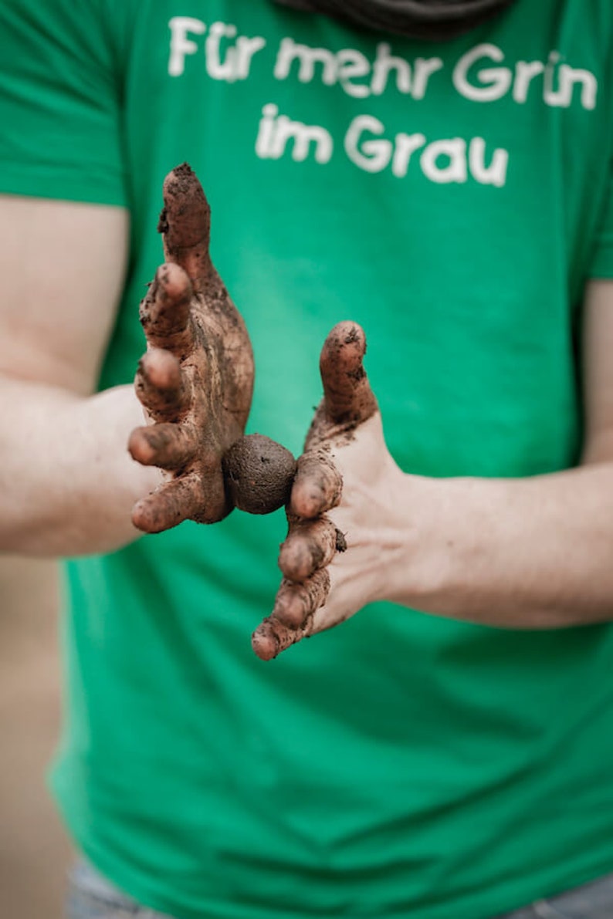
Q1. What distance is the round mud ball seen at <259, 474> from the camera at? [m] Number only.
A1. 0.589

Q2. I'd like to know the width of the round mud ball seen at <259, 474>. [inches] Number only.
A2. 1.4

